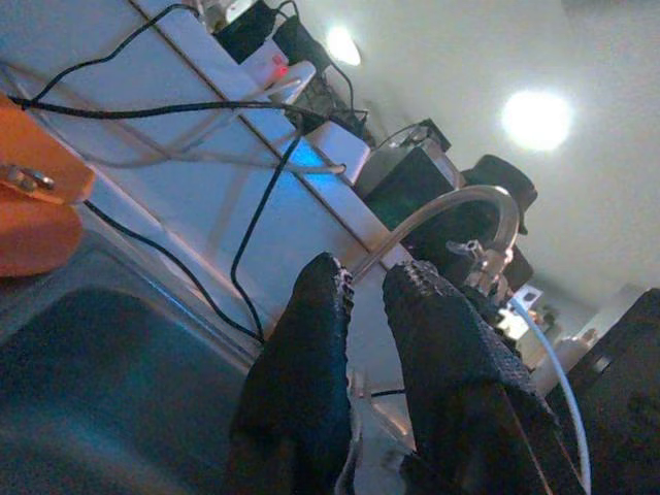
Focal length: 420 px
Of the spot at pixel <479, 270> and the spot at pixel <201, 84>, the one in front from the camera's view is the spot at pixel <479, 270>.
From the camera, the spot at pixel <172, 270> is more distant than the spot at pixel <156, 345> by 7.8 cm.
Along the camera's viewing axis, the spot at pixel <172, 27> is 44.8 cm out.
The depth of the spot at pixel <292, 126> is 50.8 cm.
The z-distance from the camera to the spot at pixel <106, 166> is 49.1 cm.
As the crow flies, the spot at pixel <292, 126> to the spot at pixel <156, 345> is 29.9 cm.
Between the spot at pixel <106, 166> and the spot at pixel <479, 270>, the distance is 43.5 cm.
